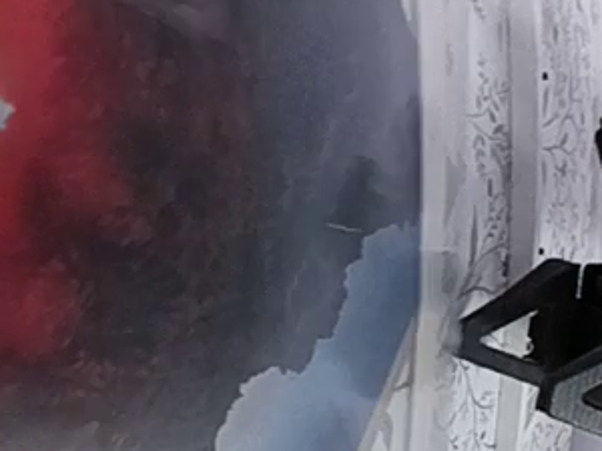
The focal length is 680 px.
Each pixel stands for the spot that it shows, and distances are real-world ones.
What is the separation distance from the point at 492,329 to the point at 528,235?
0.088 meters

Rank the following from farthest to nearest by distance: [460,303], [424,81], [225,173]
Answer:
[460,303]
[424,81]
[225,173]

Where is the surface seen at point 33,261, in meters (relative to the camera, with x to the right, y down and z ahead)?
(-0.046, 0.006, 0.111)

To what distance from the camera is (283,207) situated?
175 mm

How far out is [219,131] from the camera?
15.0 cm

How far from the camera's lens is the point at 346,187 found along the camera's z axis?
0.203m

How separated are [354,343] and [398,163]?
6.3 centimetres

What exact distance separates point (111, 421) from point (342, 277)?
94 millimetres

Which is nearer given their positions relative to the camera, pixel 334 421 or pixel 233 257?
pixel 233 257

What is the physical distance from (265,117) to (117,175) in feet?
0.163

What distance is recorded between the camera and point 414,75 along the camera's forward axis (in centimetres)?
23.9

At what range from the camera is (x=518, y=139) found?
35.7 cm

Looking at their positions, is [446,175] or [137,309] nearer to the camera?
[137,309]

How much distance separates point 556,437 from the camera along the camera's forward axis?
64.2cm

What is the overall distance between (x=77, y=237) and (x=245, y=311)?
0.186 ft

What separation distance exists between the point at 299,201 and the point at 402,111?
0.228ft

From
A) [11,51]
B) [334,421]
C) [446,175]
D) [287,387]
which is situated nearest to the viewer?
[11,51]

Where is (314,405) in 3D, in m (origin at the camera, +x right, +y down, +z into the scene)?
(0.004, 0.054, 0.200)

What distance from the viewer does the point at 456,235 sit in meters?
0.293

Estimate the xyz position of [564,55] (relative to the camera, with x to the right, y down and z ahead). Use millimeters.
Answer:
(195, -127, 471)

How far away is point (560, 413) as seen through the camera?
0.238m

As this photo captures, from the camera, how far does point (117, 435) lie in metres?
0.131

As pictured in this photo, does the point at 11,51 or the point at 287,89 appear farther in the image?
the point at 287,89
